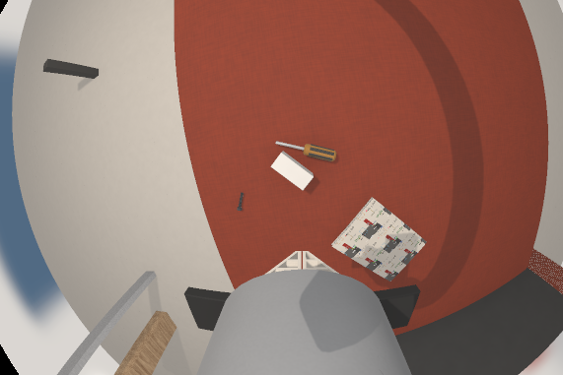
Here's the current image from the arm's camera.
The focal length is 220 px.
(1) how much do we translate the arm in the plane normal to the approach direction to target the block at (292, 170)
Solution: left by 1.5 centimetres, up by 1.2 centimetres
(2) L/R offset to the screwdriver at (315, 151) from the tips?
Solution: right by 2.5 centimetres
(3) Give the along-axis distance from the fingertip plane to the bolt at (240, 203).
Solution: about 28.7 centimetres
